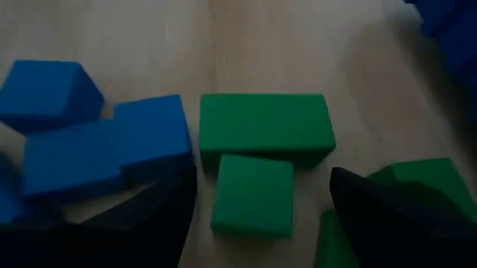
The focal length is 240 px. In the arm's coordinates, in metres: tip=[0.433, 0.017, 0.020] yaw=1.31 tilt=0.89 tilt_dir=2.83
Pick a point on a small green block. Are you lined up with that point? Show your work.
Small green block: at (253, 195)
Where the gripper would land, going straight down: (263, 175)
Offset right in the image ≈ -0.007 m
Offset up in the image ≈ -0.013 m
Image right, in the arm's axes = (cos(yaw), sin(yaw)) = (cos(1.31), sin(1.31)) = (0.258, 0.966)
Image up, in the arm's axes = (-sin(yaw), cos(yaw)) = (-0.966, 0.258)
Move = offset right × image right + offset up × image up = -0.007 × (0.258, 0.966) + (-0.013) × (-0.966, 0.258) = (0.011, -0.010) m
New position = tip + move = (0.433, 0.017) + (0.011, -0.010) = (0.444, 0.007) m
Distance to move = √(0.011² + (-0.010)²) = 0.015 m
Lined up (within 0.02 m)? 0.015 < 0.02, so yes
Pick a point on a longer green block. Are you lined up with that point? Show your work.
Longer green block: at (264, 129)
Where the gripper would land, going straight down: (263, 175)
Offset right in the image ≈ -0.001 m
Offset up in the image ≈ 0.016 m
Image right, in the arm's axes = (cos(yaw), sin(yaw)) = (cos(1.31), sin(1.31)) = (0.258, 0.966)
Image up, in the arm's axes = (-sin(yaw), cos(yaw)) = (-0.966, 0.258)
Move = offset right × image right + offset up × image up = -0.001 × (0.258, 0.966) + 0.016 × (-0.966, 0.258) = (-0.016, 0.003) m
New position = tip + move = (0.433, 0.017) + (-0.016, 0.003) = (0.417, 0.020) m
Distance to move = √((-0.016)² + 0.003²) = 0.016 m
Lined up (within 0.02 m)? 0.016 < 0.02, so yes
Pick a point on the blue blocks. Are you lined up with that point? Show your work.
Blue blocks: at (105, 152)
Where the gripper would land, going straight down: (263, 175)
Offset right in the image ≈ -0.069 m
Offset up in the image ≈ 0.005 m
Image right, in the arm's axes = (cos(yaw), sin(yaw)) = (cos(1.31), sin(1.31)) = (0.258, 0.966)
Image up, in the arm's axes = (-sin(yaw), cos(yaw)) = (-0.966, 0.258)
Move = offset right × image right + offset up × image up = -0.069 × (0.258, 0.966) + 0.005 × (-0.966, 0.258) = (-0.023, -0.065) m
New position = tip + move = (0.433, 0.017) + (-0.023, -0.065) = (0.410, -0.048) m
Distance to move = √((-0.023)² + (-0.065)²) = 0.069 m
Lined up (within 0.02 m)? 0.069 ≥ 0.02, so no
